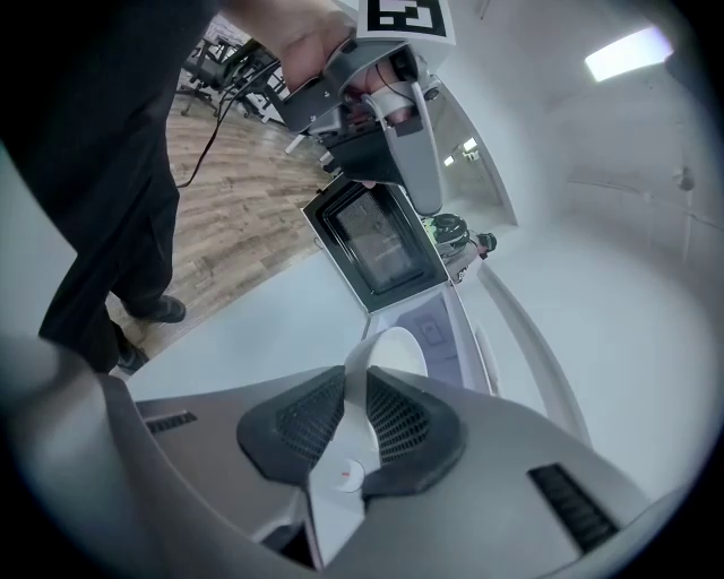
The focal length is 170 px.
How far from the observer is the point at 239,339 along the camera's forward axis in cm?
20.7

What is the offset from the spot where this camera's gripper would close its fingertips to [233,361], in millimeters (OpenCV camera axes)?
(-162, 48, 82)

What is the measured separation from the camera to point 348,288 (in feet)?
1.62

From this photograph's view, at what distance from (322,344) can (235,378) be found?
0.575 feet

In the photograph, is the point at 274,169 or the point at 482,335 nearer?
the point at 482,335

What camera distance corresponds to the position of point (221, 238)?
0.93 m

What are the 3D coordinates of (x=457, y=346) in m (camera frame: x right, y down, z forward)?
(0.155, 0.096, 0.242)

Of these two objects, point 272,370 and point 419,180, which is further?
point 272,370

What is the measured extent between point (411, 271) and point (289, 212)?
5.384 ft

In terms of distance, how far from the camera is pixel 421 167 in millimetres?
109

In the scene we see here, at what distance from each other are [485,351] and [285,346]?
343 mm

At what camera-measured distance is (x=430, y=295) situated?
405 mm

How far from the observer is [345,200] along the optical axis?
39.8cm

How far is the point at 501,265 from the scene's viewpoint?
5.703ft

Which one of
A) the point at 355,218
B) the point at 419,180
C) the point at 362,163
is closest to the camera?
the point at 419,180

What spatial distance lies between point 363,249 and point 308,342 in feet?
0.87

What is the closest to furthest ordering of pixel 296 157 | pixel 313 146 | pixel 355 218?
pixel 355 218 < pixel 296 157 < pixel 313 146

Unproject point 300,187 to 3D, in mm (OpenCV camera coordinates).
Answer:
(-764, -1283, 1964)

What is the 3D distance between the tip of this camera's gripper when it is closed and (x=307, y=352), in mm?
217

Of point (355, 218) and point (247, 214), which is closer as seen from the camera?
point (355, 218)

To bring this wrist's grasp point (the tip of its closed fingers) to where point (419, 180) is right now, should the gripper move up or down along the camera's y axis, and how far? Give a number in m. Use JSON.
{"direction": "up", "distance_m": 0.136}

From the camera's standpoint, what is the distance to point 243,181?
4.038 ft

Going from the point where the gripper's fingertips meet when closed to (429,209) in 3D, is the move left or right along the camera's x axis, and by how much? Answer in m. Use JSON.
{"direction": "right", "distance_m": 0.066}

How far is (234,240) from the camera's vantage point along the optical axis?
39.90 inches

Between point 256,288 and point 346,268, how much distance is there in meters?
0.25

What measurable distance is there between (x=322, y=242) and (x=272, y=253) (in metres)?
1.00

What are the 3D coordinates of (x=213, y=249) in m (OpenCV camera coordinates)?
(-0.911, -0.232, 0.863)
